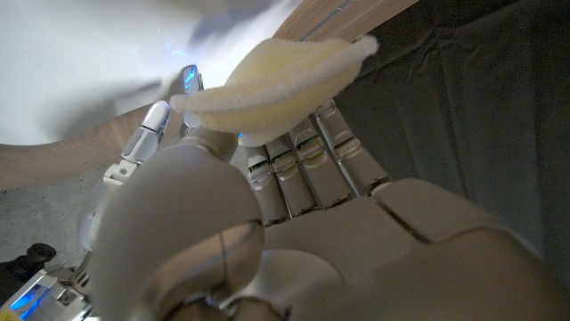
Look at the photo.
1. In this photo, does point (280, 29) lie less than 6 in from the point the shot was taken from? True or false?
False.
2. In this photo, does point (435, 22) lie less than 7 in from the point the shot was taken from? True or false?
False.
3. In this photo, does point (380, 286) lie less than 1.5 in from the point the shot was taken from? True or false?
False.
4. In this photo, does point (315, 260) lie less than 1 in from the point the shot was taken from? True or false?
False.
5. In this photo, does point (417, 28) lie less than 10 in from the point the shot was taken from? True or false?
False.
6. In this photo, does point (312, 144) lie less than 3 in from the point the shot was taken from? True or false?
False.
